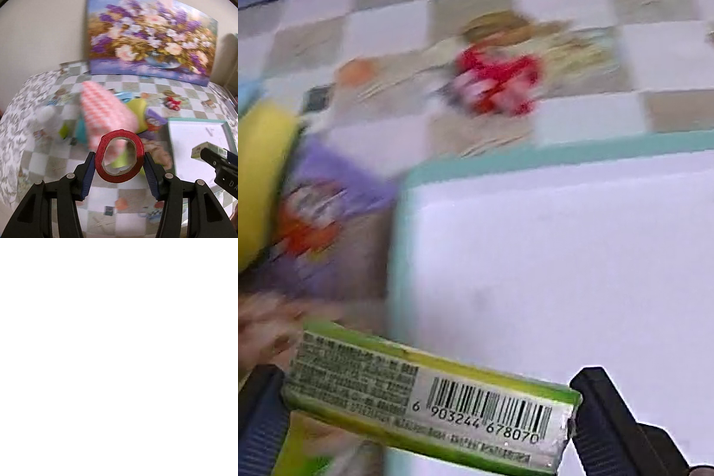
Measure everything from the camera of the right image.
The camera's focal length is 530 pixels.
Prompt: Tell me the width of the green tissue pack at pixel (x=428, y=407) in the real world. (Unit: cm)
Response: Measured across, the green tissue pack at pixel (x=428, y=407) comes to 2.0cm.

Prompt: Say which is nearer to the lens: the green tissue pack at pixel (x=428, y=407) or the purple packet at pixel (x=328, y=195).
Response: The green tissue pack at pixel (x=428, y=407) and the purple packet at pixel (x=328, y=195) differ in depth, and the closer of them is the green tissue pack.

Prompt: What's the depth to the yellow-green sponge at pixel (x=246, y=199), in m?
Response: The yellow-green sponge at pixel (x=246, y=199) is at a depth of 0.262m.

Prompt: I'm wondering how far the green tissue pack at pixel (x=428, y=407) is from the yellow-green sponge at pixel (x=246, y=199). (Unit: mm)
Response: distance from the yellow-green sponge at pixel (x=246, y=199) to the green tissue pack at pixel (x=428, y=407) is roughly 190mm

